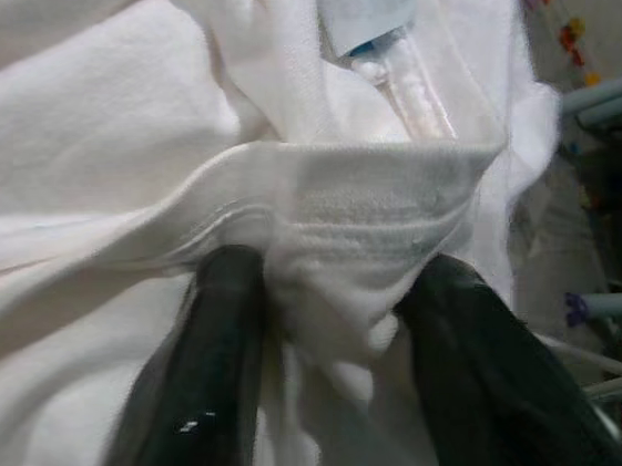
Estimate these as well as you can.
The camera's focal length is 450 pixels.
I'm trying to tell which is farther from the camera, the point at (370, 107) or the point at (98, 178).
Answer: The point at (370, 107)
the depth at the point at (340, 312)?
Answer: 0.078 m
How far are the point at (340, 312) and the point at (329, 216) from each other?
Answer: 0.017 m
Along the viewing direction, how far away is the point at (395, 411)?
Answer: 0.087 m
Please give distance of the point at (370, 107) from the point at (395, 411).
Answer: 0.066 m
